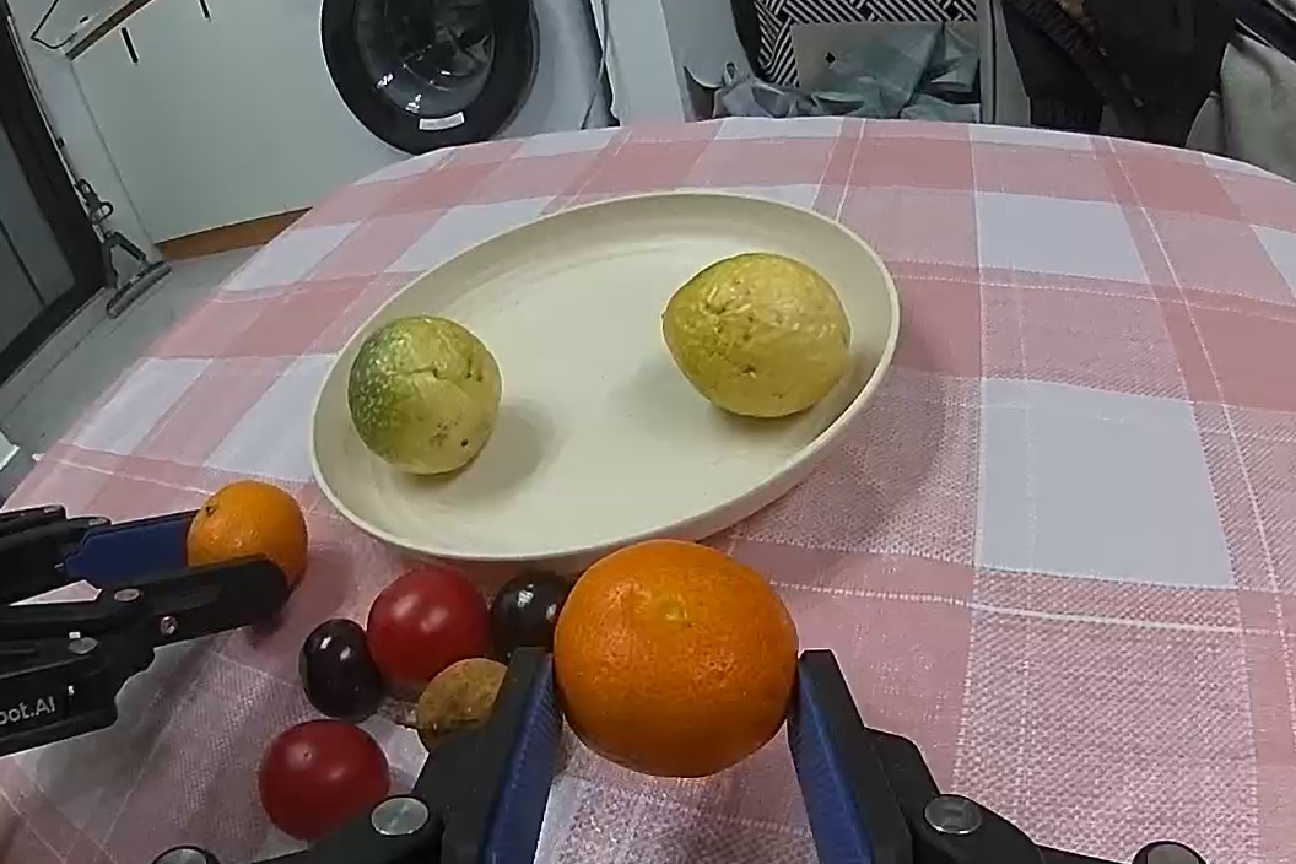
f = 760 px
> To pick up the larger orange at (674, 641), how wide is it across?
~3.7 centimeters
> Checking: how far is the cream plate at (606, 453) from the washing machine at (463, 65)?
~149.1 centimeters
